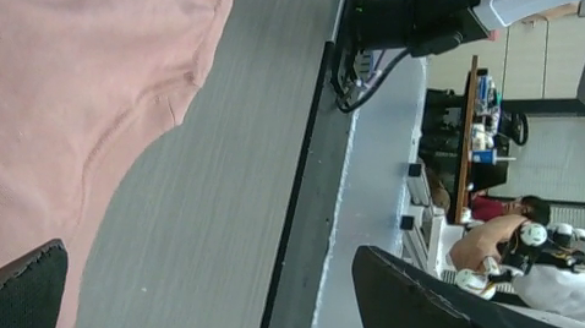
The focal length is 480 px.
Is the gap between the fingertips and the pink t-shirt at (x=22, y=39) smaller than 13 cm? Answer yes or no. yes
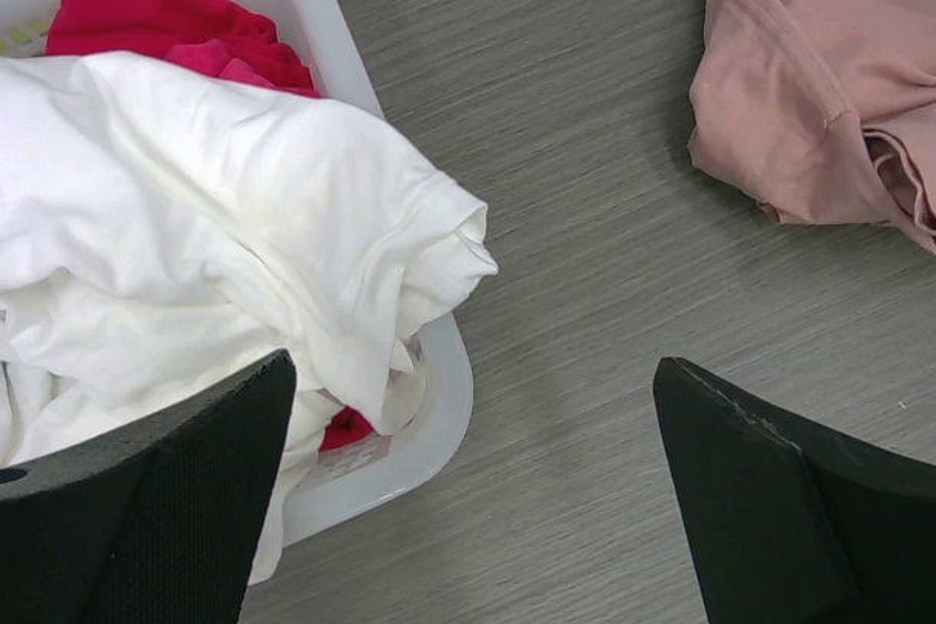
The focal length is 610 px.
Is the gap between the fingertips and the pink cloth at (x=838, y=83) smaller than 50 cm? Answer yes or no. yes
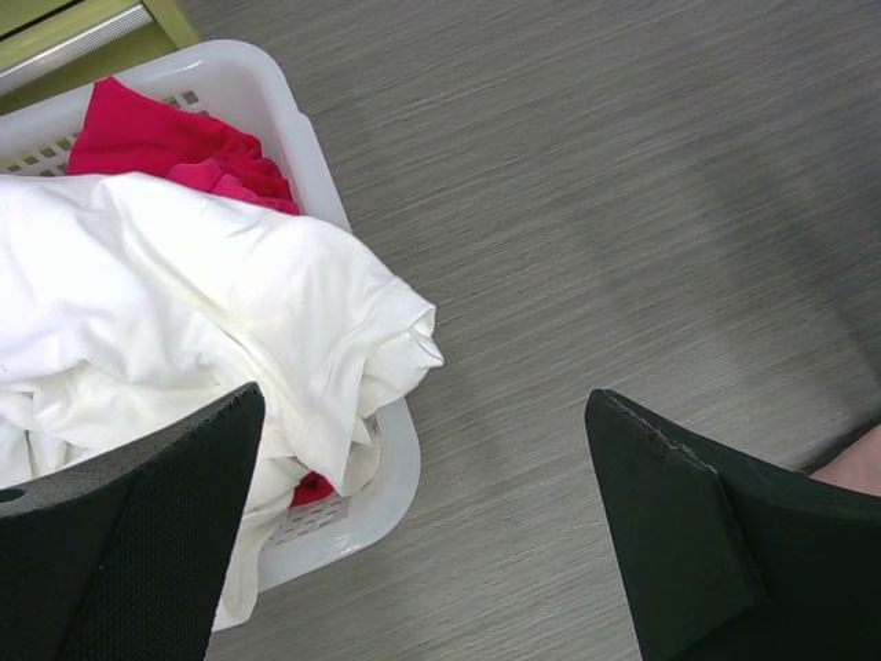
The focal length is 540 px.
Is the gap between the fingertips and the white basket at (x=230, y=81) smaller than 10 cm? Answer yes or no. no
